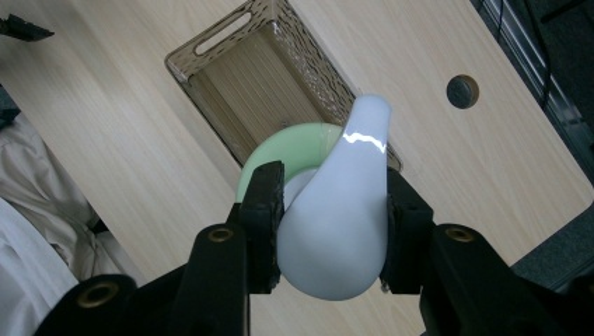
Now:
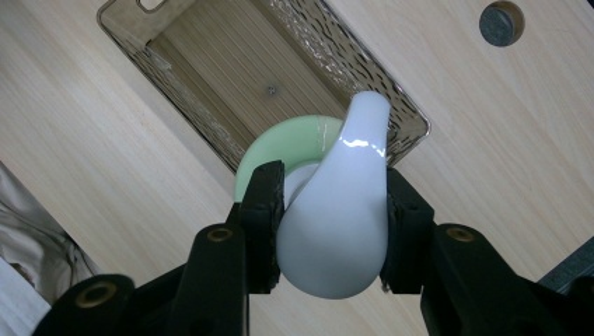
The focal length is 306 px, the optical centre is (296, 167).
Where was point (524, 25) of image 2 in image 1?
[479, 95]
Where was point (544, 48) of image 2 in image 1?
[492, 113]
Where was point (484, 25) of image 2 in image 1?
[450, 91]
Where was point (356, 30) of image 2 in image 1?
[354, 84]
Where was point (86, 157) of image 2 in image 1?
[127, 161]
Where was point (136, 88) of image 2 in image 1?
[176, 110]
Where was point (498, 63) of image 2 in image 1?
[458, 121]
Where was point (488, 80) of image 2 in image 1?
[450, 133]
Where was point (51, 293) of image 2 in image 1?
[78, 272]
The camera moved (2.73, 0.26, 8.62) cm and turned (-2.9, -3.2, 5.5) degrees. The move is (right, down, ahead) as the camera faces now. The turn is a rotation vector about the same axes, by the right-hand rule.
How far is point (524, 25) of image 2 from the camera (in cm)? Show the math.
Match in image 1: (479, 95)
Lens distortion: small
Without the rotation = (479, 95) rotated by (2.9, 3.2, -5.5) degrees = (497, 56)
Parallax in y = 56 - 25 = 31 px
Pixels from centre = 56 - 167 = -111 px
Depth = (focal length * move down - pixels from centre * move ahead) / parallax = (306 * 0.26 - (-111) * 8.62) / 31 = (79.56 - (-956.82)) / 31 = 1036.38 / 31 = 33.4 cm
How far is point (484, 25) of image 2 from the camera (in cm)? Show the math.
Match in image 1: (450, 91)
Lens distortion: small
Without the rotation = (450, 91) rotated by (2.9, 3.2, -5.5) degrees = (465, 56)
Parallax in y = 56 - 25 = 31 px
Pixels from centre = 56 - 167 = -111 px
Depth = (focal length * move down - pixels from centre * move ahead) / parallax = (306 * 0.26 - (-111) * 8.62) / 31 = (79.56 - (-956.82)) / 31 = 1036.38 / 31 = 33.4 cm
